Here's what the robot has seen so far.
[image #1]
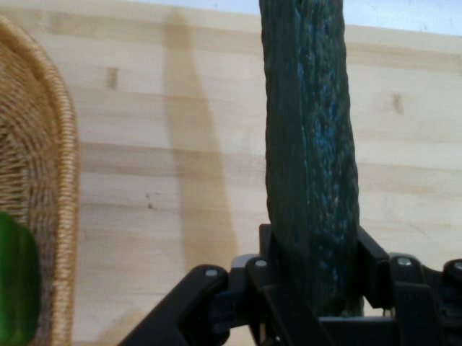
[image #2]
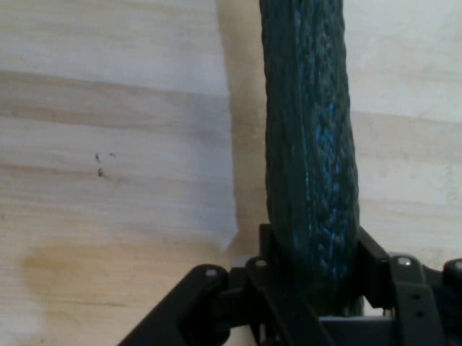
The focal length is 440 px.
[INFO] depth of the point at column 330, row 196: 15.1 cm.
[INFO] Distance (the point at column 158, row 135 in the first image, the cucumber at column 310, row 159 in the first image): 23.2 cm.
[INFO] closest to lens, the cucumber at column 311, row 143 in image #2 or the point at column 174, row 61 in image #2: The cucumber at column 311, row 143 in image #2.
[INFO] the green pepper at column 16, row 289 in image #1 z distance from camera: 25.3 cm.
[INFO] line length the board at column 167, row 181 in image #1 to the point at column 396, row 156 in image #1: 20.0 cm.
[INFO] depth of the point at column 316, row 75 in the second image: 15.6 cm.
